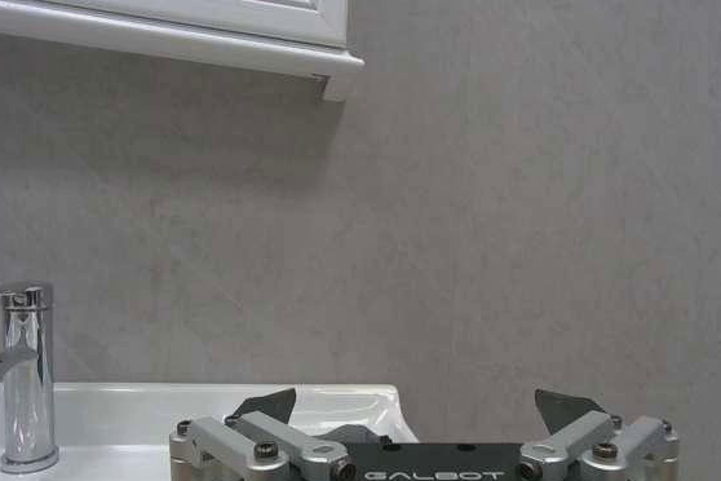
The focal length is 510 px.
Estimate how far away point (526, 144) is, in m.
0.710
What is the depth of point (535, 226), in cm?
72.1
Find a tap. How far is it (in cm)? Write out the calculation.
Pixel: (23, 366)
Endpoints: (16, 283), (22, 472)
Size in pixels = sqrt((22 - 16)**2 + (472 - 283)**2) = 189 px
True size ~ 19.2 cm
Distance from the camera = focal length * true size / size in pixels = 510 * 19.2 / 189 = 51.8 cm
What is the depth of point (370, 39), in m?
0.648
